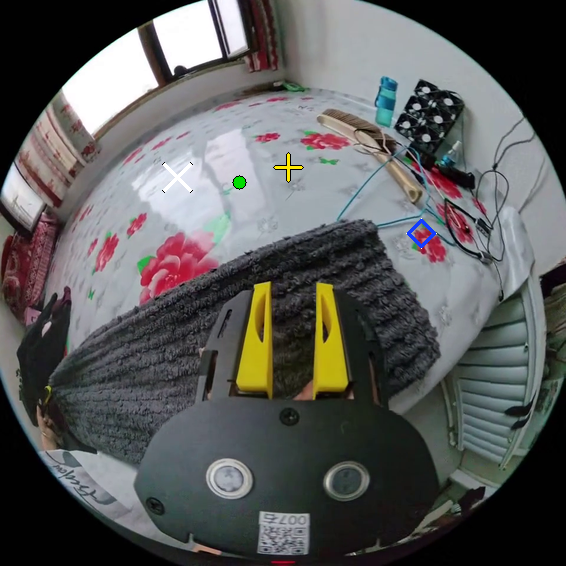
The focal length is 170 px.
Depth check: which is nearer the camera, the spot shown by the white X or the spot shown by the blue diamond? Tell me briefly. The spot shown by the blue diamond, I think.
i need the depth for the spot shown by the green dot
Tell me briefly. 36.5 cm or so.
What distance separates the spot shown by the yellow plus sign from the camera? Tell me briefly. Close to 37.2 cm.
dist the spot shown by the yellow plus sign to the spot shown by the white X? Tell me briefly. 37.4 cm
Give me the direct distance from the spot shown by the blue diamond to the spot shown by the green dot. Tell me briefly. About 45.5 cm.
